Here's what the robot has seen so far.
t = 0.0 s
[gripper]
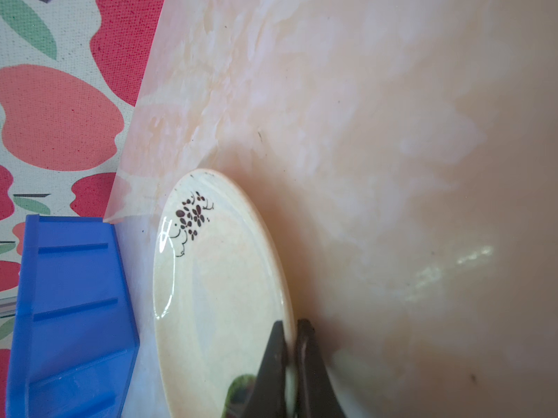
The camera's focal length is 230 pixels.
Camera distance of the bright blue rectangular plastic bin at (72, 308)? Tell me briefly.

27.4 cm.

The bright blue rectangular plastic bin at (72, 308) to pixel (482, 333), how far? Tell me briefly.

It comes to 36.1 cm.

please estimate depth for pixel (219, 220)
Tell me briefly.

Depth: 14.6 cm.

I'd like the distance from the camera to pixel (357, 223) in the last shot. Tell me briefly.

Estimated at 8.3 cm.

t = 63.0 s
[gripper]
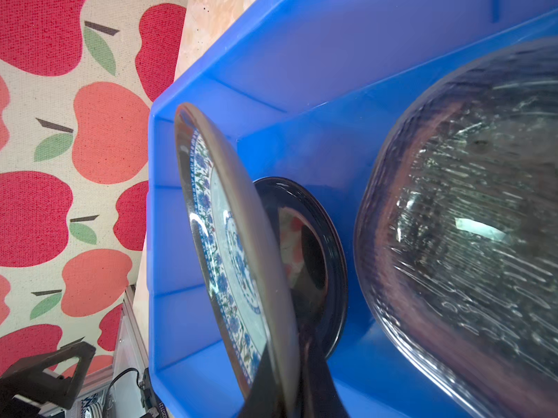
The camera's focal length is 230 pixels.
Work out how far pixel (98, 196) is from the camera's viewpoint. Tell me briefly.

Estimated at 50.9 cm.

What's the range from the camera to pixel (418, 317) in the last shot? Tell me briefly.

The camera is 12.3 cm from pixel (418, 317) in the last shot.

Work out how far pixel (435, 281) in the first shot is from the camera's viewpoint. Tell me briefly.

Depth: 6.5 cm.

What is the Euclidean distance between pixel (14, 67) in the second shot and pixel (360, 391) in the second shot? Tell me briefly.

approx 58.8 cm

